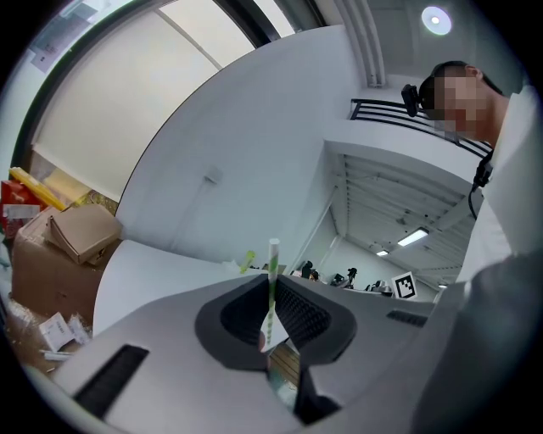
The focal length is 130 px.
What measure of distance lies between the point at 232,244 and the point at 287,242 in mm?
875

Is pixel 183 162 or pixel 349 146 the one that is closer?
pixel 183 162

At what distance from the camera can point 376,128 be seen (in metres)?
1.054

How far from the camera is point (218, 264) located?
78.2cm

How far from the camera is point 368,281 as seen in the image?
443.2cm

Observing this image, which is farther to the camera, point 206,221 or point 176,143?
point 206,221

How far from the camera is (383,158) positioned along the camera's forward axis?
1038mm

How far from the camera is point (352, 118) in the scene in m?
1.439

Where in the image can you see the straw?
(272,271)

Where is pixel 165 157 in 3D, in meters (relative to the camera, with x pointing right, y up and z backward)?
(-0.497, 0.271, -0.465)

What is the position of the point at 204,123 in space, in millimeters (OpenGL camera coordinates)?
(-343, 467, -522)

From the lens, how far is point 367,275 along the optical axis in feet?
14.837

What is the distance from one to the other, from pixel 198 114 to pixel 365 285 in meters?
6.928

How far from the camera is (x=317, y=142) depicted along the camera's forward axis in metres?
1.288

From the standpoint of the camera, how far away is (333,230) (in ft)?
15.232

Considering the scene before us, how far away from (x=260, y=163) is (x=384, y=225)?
11.629 ft

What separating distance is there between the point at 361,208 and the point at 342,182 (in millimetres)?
1142

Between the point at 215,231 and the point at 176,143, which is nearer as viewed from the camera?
the point at 176,143
